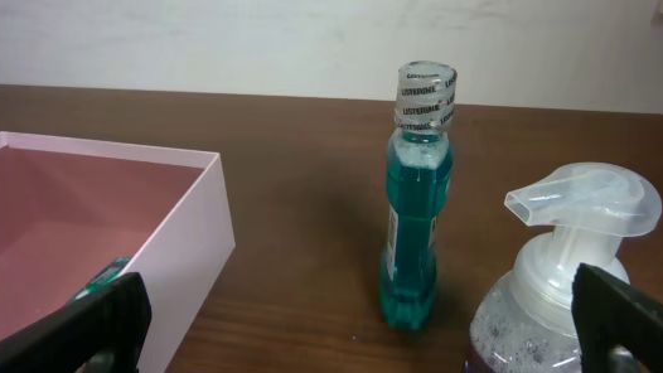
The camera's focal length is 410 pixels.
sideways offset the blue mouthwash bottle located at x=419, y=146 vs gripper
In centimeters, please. 3.9 centimeters to the right
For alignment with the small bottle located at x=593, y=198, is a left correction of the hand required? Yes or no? no
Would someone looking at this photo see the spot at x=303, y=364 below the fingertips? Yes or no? yes
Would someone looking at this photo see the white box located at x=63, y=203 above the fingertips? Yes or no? yes
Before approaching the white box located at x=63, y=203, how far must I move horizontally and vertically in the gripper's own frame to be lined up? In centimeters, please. 25.0 centimeters to the left / 12.5 centimeters down
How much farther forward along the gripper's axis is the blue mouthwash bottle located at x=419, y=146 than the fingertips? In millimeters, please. around 125 millimeters
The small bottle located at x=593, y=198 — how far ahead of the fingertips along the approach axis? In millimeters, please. around 47 millimeters
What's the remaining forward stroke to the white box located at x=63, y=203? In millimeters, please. around 232 millimeters
